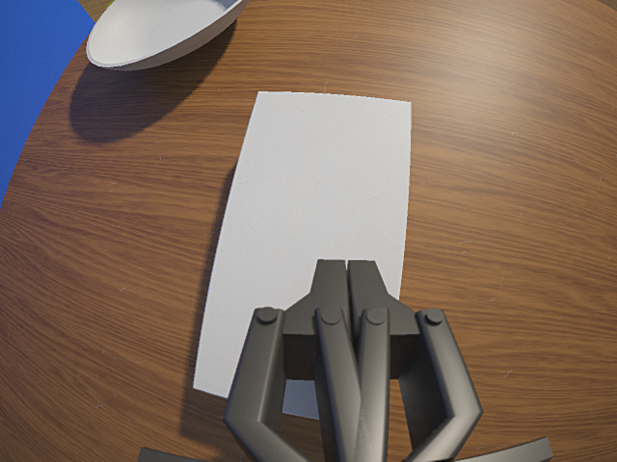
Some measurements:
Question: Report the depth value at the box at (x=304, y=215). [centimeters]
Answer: 12.4cm.

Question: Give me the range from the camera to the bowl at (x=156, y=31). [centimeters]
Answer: 21.2cm.

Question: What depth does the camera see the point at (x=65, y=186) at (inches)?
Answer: 7.3in.

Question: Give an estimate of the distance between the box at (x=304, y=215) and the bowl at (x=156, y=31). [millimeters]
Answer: 228mm.

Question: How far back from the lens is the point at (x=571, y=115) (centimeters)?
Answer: 15.3cm.

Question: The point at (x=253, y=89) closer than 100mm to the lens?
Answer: No.

